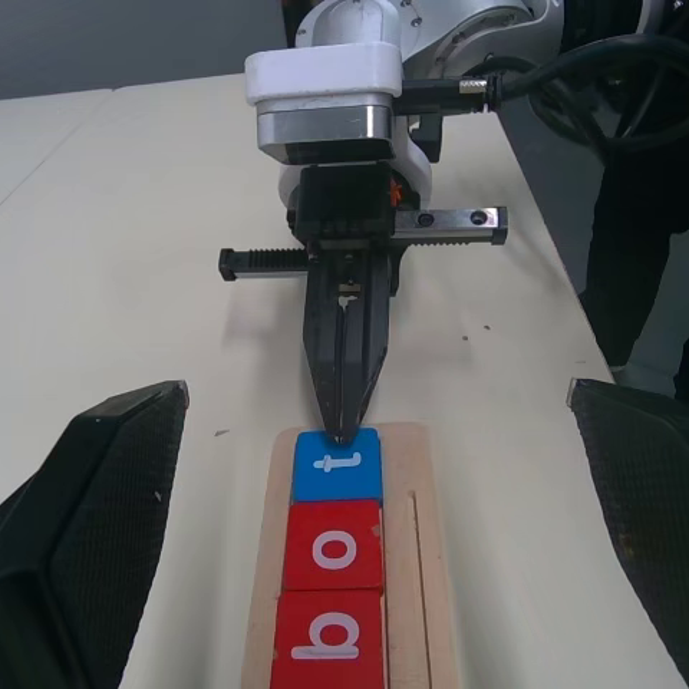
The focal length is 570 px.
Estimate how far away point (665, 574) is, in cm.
7.6
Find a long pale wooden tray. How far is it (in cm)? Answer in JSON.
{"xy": [416, 596], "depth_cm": 17.6}
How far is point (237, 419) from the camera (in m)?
0.246
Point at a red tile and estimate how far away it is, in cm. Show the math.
Pixel: (335, 537)
Edge pixels: (286, 545), (381, 545)
Size in pixels = 381 - 286 = 95 px
Physical size ≈ 3.0 cm
Depth = focal length · physical size / size in pixels = 570 · 3.0 / 95 = 18.0 cm
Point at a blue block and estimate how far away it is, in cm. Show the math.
Pixel: (330, 472)
Edge pixels: (294, 465), (381, 465)
Size in pixels = 381 - 294 = 87 px
Physical size ≈ 3.0 cm
Depth = focal length · physical size / size in pixels = 570 · 3.0 / 87 = 19.7 cm
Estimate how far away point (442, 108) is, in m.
0.176
